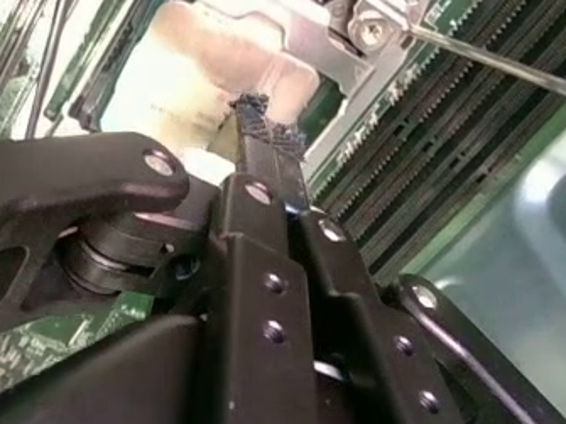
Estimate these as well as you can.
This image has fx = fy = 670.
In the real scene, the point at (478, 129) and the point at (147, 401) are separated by 135 millimetres, point to point.
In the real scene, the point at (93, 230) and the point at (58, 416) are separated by 44 millimetres, point to point.
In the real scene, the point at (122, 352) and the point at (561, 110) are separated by 151 millimetres, point to point.
